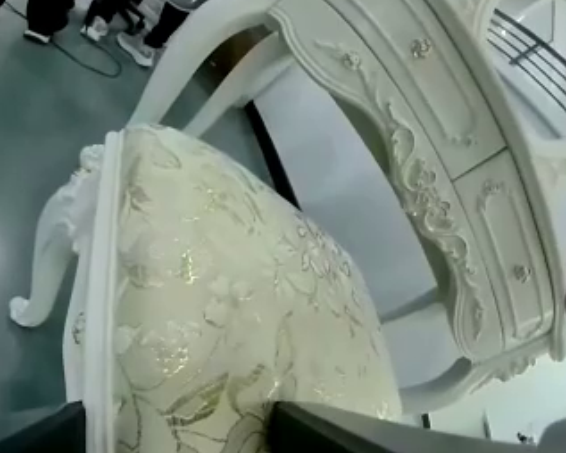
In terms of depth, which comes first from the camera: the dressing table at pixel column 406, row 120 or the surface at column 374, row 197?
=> the dressing table at pixel column 406, row 120
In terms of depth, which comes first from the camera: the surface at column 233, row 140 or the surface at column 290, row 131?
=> the surface at column 233, row 140
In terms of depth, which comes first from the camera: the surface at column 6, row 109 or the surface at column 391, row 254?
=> the surface at column 6, row 109
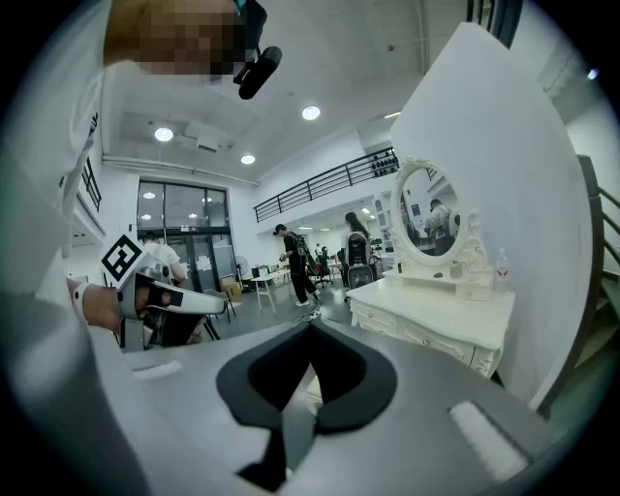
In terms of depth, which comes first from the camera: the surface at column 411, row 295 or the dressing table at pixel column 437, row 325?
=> the dressing table at pixel column 437, row 325
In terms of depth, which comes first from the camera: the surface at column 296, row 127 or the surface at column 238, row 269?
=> the surface at column 296, row 127
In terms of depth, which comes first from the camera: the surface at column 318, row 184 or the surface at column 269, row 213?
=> the surface at column 318, row 184
